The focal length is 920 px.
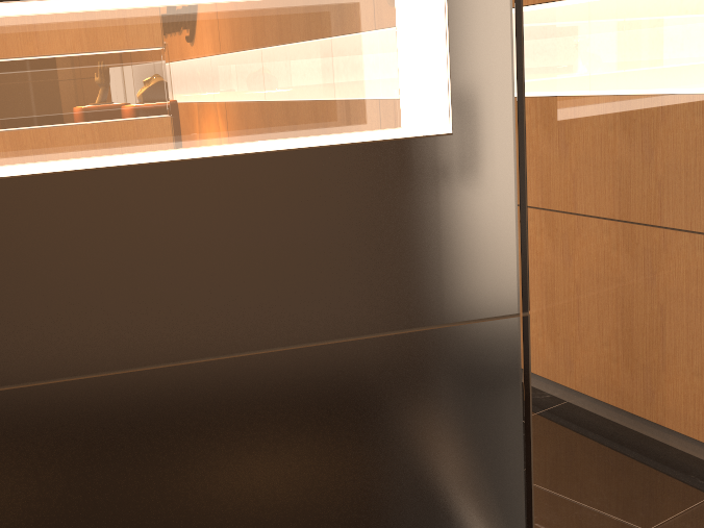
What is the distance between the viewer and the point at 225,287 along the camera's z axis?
2.36 meters

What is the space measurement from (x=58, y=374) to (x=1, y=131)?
0.61 meters

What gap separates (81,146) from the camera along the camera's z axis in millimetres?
2199

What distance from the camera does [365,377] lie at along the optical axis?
2.51m

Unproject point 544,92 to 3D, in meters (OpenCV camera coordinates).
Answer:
(0.48, -0.43, 2.37)

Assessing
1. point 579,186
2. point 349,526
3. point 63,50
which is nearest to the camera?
point 63,50

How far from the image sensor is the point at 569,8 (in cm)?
225

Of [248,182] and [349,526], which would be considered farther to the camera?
[349,526]

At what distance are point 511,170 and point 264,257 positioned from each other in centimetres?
71

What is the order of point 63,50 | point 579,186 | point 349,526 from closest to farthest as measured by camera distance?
point 63,50
point 579,186
point 349,526

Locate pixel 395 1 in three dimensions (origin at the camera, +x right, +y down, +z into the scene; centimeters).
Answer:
(11, -66, 236)

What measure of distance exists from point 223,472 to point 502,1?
1.43 meters

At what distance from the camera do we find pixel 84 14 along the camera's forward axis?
7.05ft

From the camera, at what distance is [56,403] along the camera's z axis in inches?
90.0

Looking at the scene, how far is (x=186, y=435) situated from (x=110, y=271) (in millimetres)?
484

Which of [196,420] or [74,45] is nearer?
[74,45]

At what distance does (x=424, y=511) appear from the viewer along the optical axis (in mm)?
2639

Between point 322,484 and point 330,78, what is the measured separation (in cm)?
109

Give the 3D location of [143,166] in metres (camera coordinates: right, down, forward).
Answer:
(-0.51, -0.24, 2.24)

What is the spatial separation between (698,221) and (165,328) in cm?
127

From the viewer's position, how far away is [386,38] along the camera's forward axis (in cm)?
237

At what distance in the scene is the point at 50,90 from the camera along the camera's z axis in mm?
2156
